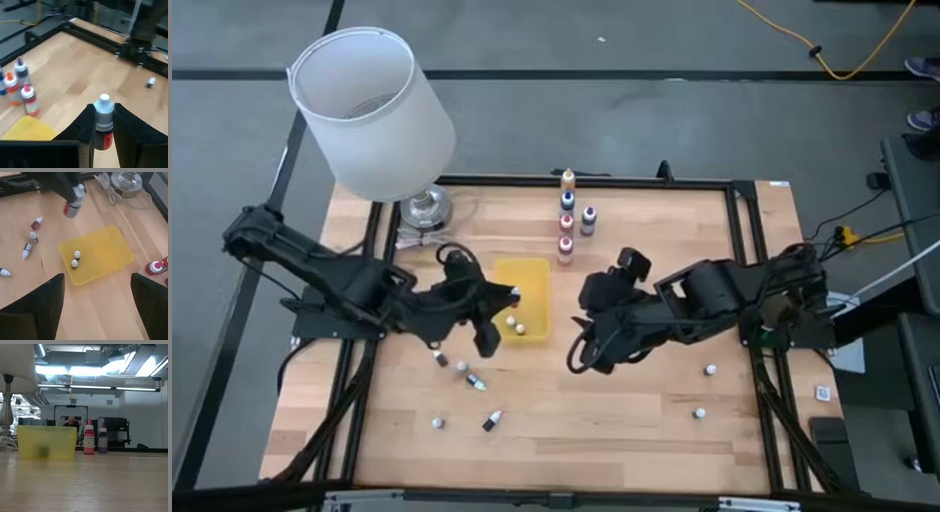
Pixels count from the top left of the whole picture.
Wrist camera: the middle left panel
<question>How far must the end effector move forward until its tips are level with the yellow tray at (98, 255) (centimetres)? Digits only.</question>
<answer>35.7</answer>
